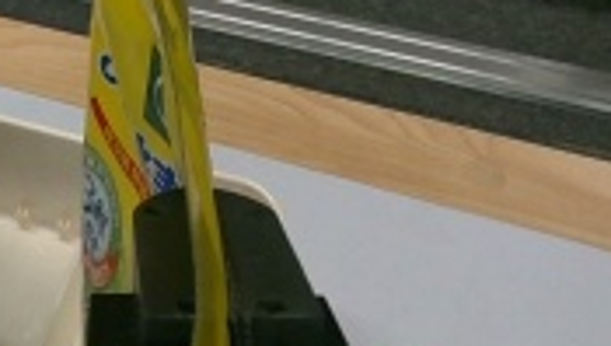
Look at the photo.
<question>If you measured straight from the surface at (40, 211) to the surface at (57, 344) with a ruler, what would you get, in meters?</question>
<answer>~0.081 meters</answer>
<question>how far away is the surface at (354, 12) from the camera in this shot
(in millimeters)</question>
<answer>~1363 millimeters</answer>
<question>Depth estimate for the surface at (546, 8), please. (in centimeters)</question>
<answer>~140.0 centimeters</answer>
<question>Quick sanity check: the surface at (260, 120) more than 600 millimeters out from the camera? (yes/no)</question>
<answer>No</answer>
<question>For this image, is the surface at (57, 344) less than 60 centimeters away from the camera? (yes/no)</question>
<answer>Yes</answer>
